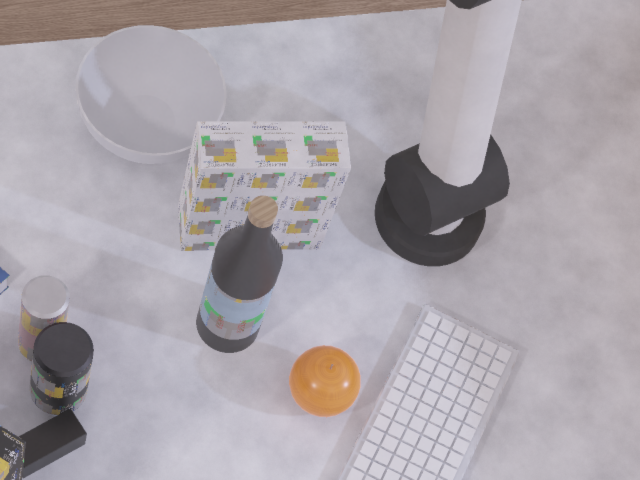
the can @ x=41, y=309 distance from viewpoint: 2.15 m
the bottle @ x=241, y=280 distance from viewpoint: 2.15 m
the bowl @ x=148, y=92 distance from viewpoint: 2.45 m
